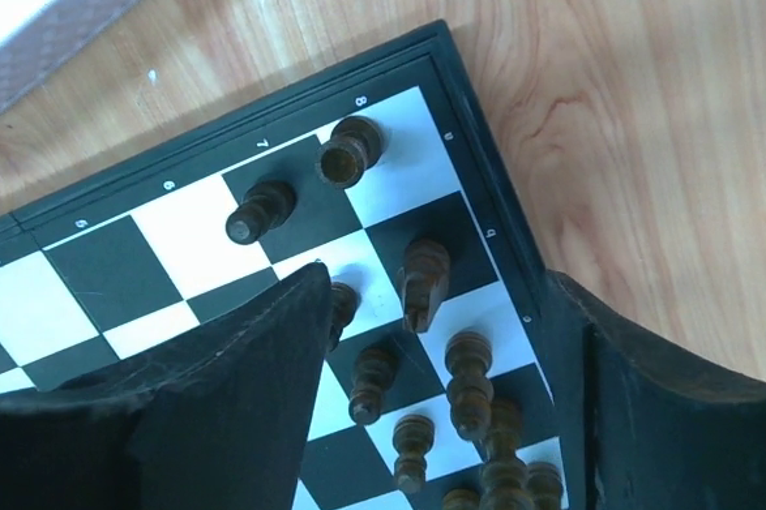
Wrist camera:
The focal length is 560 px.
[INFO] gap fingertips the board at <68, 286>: 0.140 m
